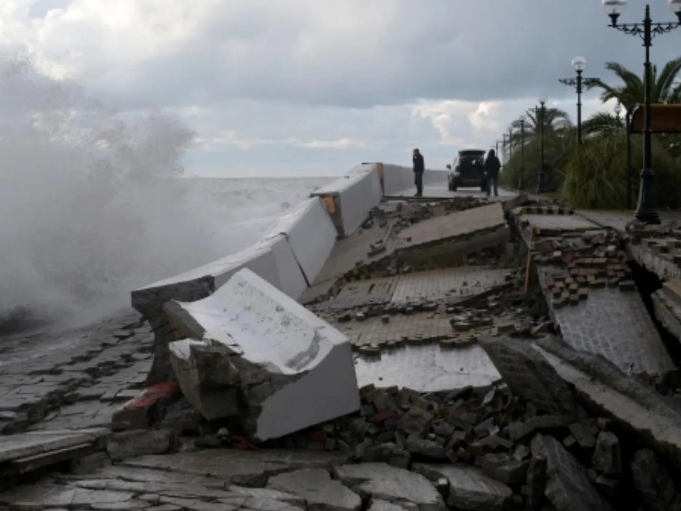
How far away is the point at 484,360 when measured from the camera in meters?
8.33

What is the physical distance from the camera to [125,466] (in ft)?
20.5

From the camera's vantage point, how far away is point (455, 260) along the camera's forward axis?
14.7 meters

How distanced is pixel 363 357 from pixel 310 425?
2356 mm

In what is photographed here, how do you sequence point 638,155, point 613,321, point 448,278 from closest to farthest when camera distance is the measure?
point 613,321 → point 448,278 → point 638,155

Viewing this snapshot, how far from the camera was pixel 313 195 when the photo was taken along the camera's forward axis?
19.1 m

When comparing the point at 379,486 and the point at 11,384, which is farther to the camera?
the point at 11,384

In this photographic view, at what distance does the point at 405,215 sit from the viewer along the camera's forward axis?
2126 centimetres

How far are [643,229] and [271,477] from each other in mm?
5800

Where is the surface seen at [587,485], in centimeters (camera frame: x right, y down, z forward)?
(149, 139, 580)

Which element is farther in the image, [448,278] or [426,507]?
[448,278]

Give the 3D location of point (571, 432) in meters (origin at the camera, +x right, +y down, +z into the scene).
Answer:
(1.51, 1.16, 6.27)

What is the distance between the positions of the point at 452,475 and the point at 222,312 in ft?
9.80

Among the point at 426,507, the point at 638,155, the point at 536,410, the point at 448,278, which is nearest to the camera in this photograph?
the point at 426,507

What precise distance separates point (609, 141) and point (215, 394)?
1443cm

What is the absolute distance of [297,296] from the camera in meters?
13.3

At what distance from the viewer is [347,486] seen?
587 centimetres

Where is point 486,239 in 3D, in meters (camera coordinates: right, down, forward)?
(2.24, -0.24, 14.70)

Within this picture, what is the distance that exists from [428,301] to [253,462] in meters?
5.59

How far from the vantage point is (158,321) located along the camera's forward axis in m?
8.65

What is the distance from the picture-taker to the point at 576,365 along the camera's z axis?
698cm

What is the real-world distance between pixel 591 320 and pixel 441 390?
1874mm

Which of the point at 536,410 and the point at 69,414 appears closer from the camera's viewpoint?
the point at 536,410
